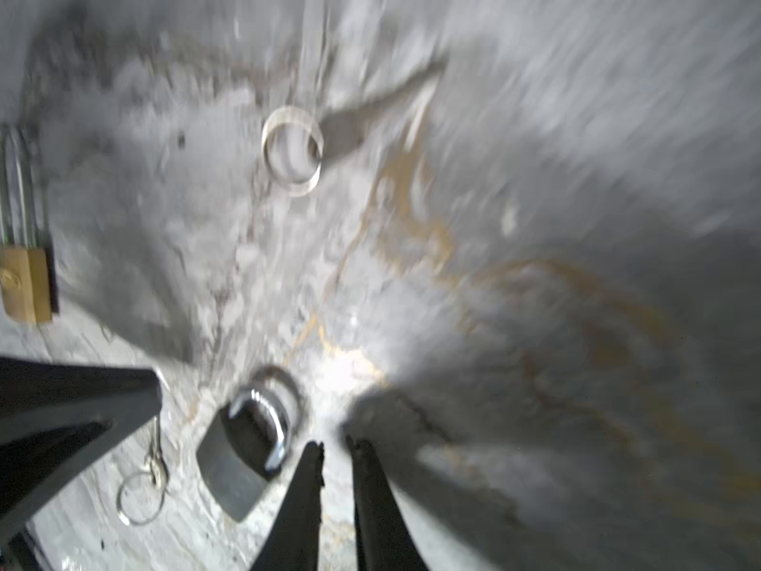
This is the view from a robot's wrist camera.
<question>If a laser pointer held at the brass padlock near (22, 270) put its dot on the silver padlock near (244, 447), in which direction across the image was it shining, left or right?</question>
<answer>right</answer>
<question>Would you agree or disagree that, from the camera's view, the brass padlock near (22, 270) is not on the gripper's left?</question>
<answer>disagree</answer>
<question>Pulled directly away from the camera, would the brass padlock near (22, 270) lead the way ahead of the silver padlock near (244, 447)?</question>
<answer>yes</answer>
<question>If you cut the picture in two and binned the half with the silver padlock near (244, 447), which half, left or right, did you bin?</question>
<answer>left</answer>
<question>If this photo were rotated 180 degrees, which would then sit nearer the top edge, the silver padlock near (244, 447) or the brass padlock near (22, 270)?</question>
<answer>the silver padlock</answer>
